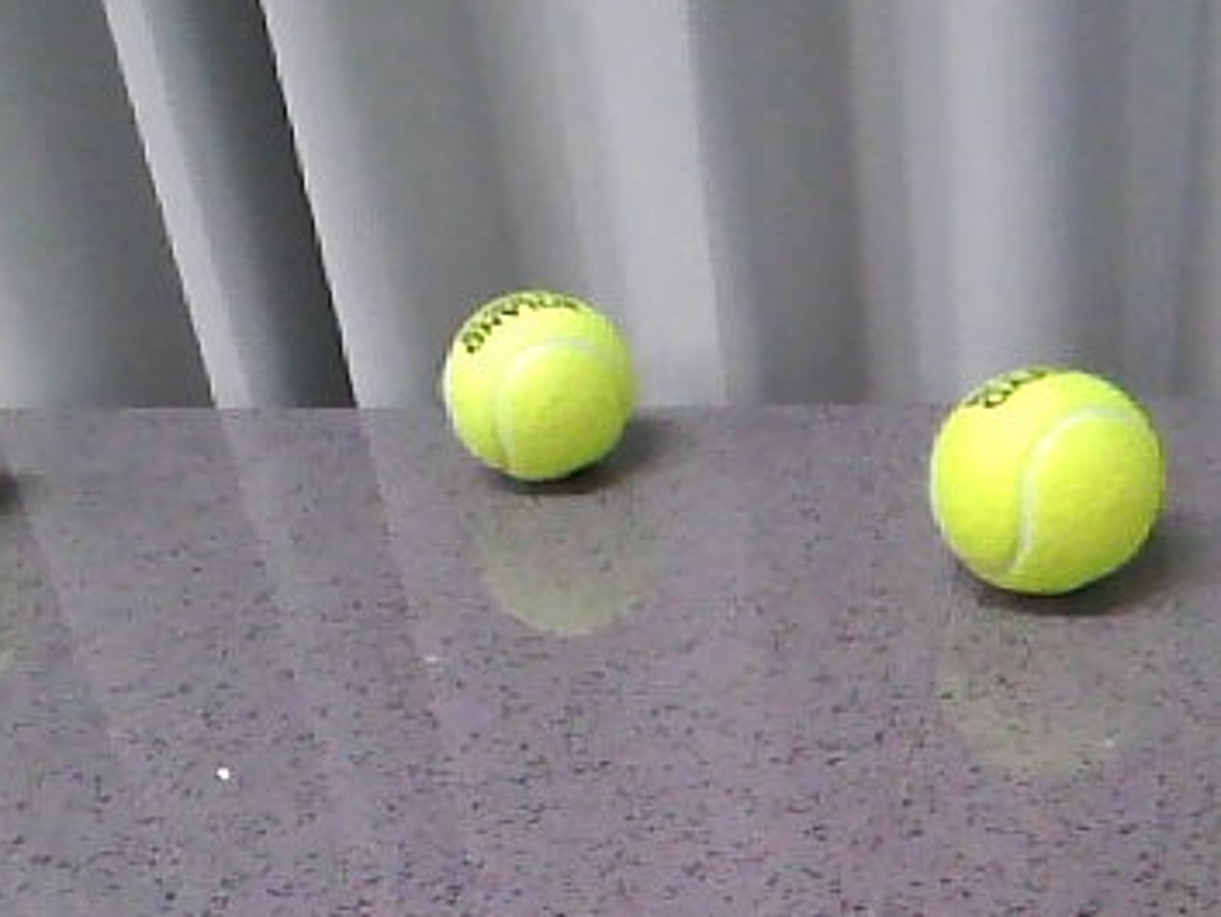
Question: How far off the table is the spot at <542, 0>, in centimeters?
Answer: approximately 15.0 centimeters

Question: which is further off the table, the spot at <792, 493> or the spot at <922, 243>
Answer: the spot at <922, 243>

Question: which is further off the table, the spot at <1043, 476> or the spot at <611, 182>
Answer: the spot at <611, 182>

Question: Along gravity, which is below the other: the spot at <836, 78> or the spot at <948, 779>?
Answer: the spot at <948, 779>

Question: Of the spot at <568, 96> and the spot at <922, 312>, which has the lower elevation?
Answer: the spot at <922, 312>

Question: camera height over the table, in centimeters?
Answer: approximately 24.1 centimeters

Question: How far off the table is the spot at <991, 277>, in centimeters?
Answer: approximately 4.3 centimeters

